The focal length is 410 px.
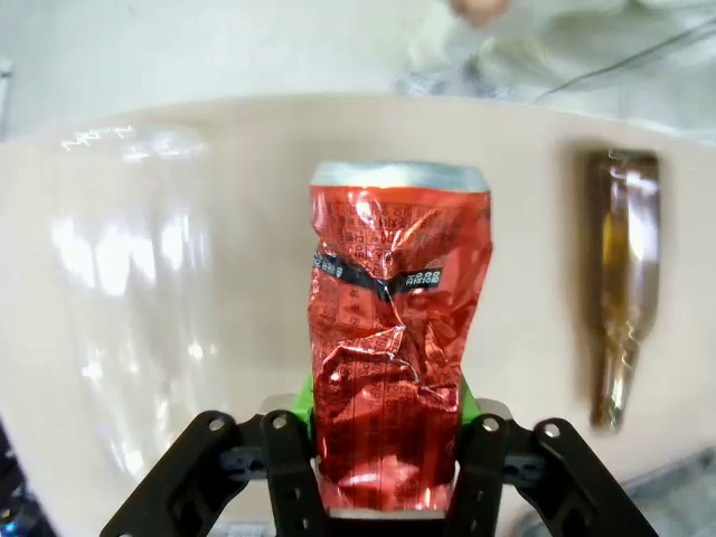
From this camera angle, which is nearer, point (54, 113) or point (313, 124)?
point (313, 124)

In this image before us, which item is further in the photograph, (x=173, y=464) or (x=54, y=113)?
(x=54, y=113)

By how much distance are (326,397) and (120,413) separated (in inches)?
9.01

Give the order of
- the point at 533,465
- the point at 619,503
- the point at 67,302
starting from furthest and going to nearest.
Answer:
the point at 67,302 → the point at 533,465 → the point at 619,503

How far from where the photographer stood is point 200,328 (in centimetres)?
23.6

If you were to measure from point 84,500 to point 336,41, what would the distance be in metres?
0.969

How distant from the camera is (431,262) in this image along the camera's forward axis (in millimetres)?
98

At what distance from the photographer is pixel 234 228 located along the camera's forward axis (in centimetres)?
22.1

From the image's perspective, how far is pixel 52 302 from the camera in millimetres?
227

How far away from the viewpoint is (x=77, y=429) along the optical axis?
25.3 cm

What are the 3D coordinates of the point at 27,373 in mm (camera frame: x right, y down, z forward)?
(-264, 79, 240)

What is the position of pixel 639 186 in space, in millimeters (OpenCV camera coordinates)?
(146, -46, 172)

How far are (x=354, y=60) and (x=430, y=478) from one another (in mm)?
935

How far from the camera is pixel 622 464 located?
285 millimetres

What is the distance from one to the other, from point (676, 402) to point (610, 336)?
0.551ft

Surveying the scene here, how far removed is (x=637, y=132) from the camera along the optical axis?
0.212 meters

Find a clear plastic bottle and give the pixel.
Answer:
(134, 302)

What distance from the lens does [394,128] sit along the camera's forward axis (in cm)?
21.0
